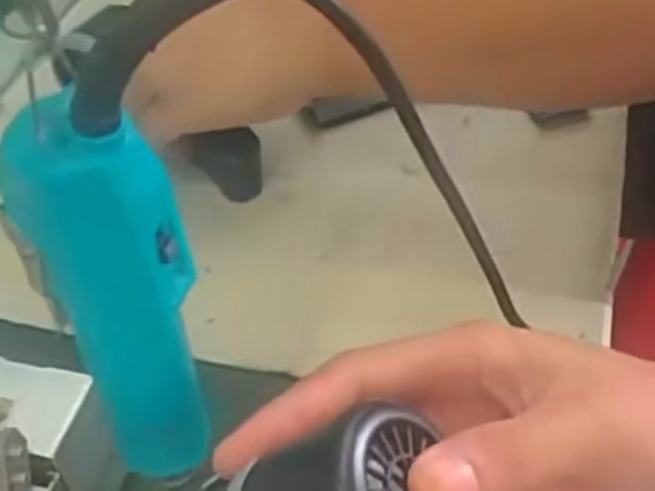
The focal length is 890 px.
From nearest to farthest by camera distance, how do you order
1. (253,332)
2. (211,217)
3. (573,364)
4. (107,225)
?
1. (107,225)
2. (573,364)
3. (253,332)
4. (211,217)

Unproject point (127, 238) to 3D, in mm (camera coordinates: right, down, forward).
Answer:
(-54, -2, 243)

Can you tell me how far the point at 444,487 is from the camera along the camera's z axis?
0.775ft

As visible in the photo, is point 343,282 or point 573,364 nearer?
point 573,364

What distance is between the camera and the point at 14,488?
1.102 ft

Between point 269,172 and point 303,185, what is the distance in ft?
0.077

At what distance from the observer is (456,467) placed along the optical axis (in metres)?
0.241

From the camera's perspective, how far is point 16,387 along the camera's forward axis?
1.200ft

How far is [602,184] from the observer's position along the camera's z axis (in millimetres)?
543

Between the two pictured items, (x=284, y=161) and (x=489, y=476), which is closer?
(x=489, y=476)

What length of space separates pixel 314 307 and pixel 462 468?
25.3cm

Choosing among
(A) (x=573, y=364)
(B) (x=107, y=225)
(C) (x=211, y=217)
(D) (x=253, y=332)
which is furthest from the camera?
(C) (x=211, y=217)

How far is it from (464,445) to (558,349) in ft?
0.210

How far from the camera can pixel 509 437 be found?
0.247 meters

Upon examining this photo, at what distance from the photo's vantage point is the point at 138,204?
23.9 cm

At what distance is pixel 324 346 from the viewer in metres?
0.487

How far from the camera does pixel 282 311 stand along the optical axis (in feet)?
1.593

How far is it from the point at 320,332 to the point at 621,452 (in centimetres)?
24.5

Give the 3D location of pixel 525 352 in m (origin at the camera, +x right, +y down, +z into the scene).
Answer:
(0.066, 0.035, 0.292)

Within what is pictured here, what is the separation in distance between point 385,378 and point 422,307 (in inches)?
8.09

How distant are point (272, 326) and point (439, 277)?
0.096m

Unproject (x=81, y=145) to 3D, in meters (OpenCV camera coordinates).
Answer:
(-0.061, -0.025, 0.226)

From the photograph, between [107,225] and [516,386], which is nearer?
[107,225]
